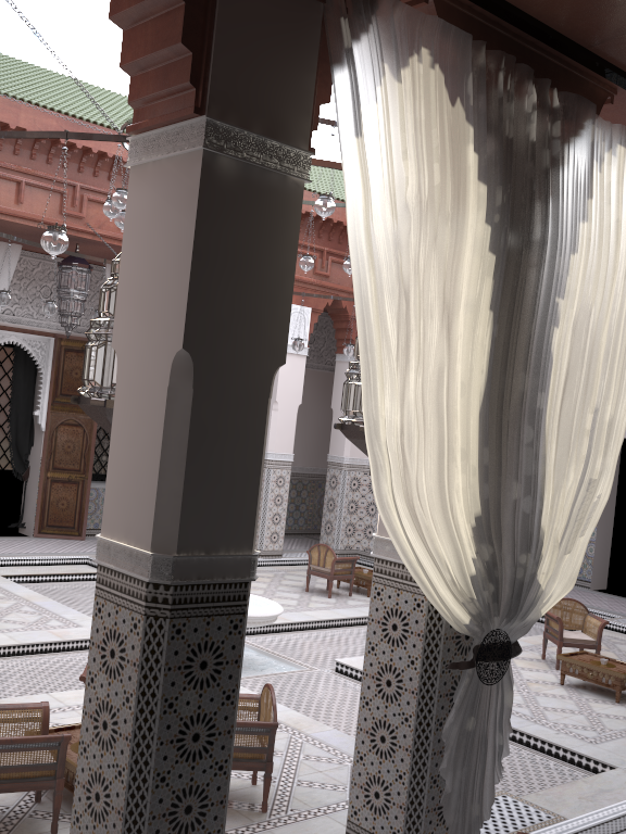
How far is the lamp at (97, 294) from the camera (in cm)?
525.1
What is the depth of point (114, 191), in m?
3.995
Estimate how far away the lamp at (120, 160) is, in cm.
383.6
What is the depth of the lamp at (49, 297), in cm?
503.0
